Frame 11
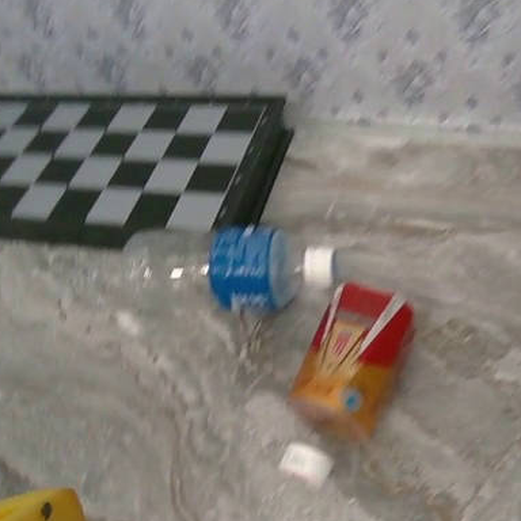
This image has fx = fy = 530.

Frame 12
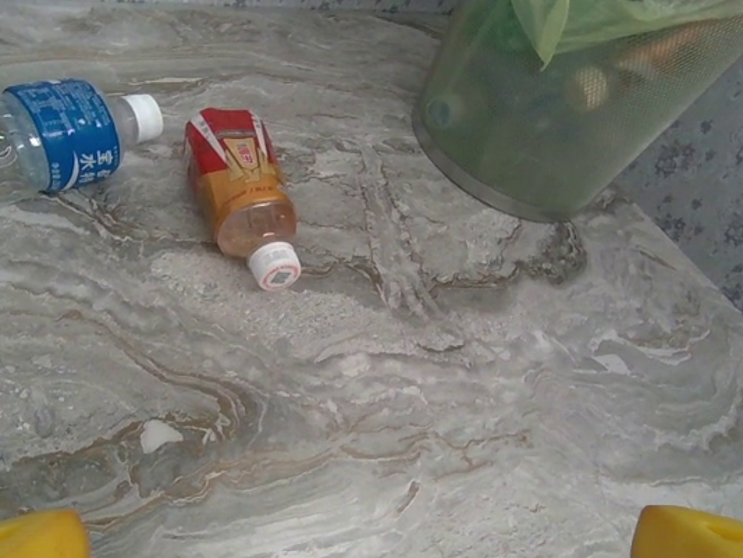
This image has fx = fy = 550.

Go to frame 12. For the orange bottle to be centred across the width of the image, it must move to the right.
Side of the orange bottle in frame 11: right.
